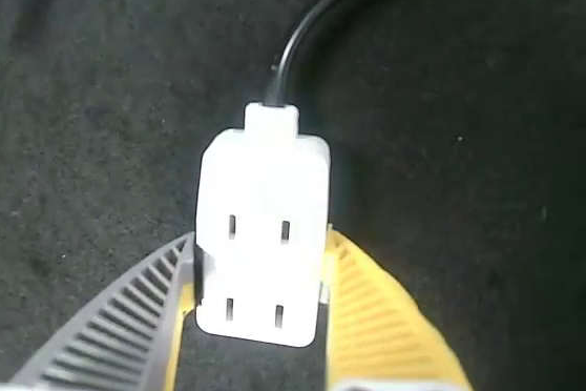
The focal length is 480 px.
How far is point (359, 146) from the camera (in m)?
0.119
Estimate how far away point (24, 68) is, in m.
0.121
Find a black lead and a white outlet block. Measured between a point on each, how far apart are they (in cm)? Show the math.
Black lead: pixel (322, 5), depth ~ 10.9 cm
White outlet block: pixel (265, 213), depth ~ 10.7 cm
Gap in the image plane ~ 4.9 cm
Depth gap = 10.9 - 10.7 = 0.2 cm
Straight-line distance = sqrt(gap in the image plane**2 + depth gap**2) = sqrt(4.9**2 + 0.2**2) = 4.9 cm
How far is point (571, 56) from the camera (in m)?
0.109
